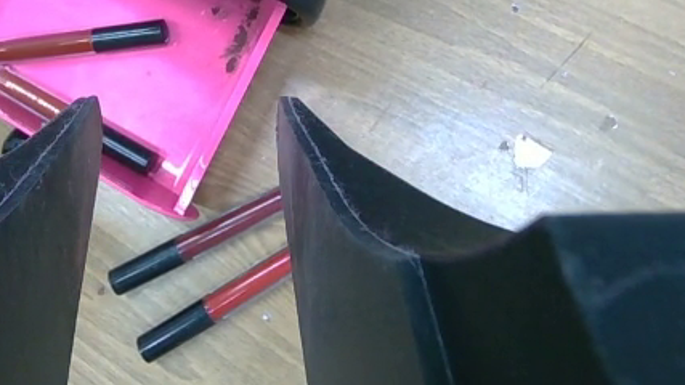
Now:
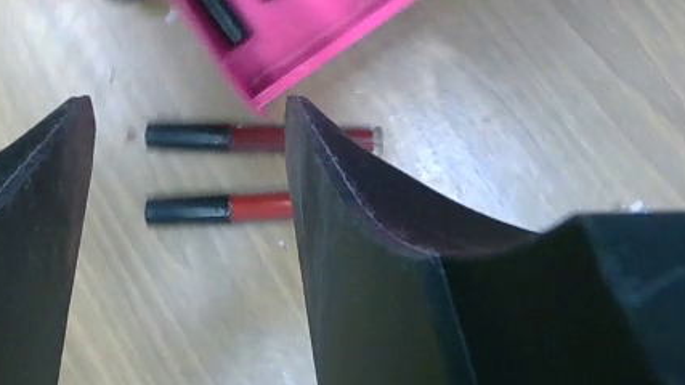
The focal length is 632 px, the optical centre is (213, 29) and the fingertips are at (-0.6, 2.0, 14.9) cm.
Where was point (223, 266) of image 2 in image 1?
[228, 363]
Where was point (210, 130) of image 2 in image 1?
[163, 248]
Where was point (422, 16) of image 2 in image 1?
[283, 72]
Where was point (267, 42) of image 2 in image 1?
[169, 154]
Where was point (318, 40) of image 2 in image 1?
[203, 135]
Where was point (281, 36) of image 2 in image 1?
[178, 143]
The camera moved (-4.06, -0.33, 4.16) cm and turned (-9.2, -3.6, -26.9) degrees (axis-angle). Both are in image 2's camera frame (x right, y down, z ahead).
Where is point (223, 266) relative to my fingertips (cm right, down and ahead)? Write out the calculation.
Match in image 1: (228, 363)
Lens distortion: small
With the camera's turn undone = (228, 363) rotated by (9.2, 3.6, 26.9) degrees = (144, 227)
Disparity in x = 144 − 223 = -79 px
Pixels from centre = 144 − 213 = -69 px
Depth = (focal length × move right − pixels from centre × move ahead) ÷ disparity = (632 × (-4.06) − (-69) × 4.16) ÷ (-79) = (-2565.92 − (-287.04)) ÷ (-79) = -2278.88 ÷ (-79) = 28.8 cm
Right of the camera = (x − centre x) × depth ÷ focal length = (223 − 213) × 28.8 ÷ 632 = 0.5 cm
Down from the camera = (y − centre y) × depth ÷ focal length = (266 − 29) × 28.8 ÷ 632 = 10.8 cm
From the fingertips = (right, down, depth) − fingertips = (0.5, 10.8, 28.8) − (-0.6, 2.0, 14.9) = (1.1, 8.8, 13.9) cm
Would the fingertips close on that exact spot? no
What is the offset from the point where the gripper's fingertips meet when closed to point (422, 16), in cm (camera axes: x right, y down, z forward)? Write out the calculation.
Match in image 1: (283, 72)
Lens distortion: small
With the camera's turn undone = (283, 72) rotated by (9.2, 3.6, 26.9) degrees = (318, 10)
Disparity in x = 318 − 422 = -104 px
Pixels from centre = 318 − 213 = 105 px
Depth = (focal length × move right − pixels from centre × move ahead) ÷ disparity = (632 × (-4.06) − 105 × 4.16) ÷ (-104) = (-2565.92 − 436.8) ÷ (-104) = -3002.72 ÷ (-104) = 28.9 cm
Right of the camera = (x − centre x) × depth ÷ focal length = (422 − 213) × 28.9 ÷ 632 = 9.6 cm
Down from the camera = (y − centre y) × depth ÷ focal length = (16 − 29) × 28.9 ÷ 632 = -0.6 cm
From the fingertips = (right, down, depth) − fingertips = (9.6, -0.6, 28.9) − (-0.6, 2.0, 14.9) = (10.2, -2.6, 14.0) cm
Would the fingertips close on that exact spot? no
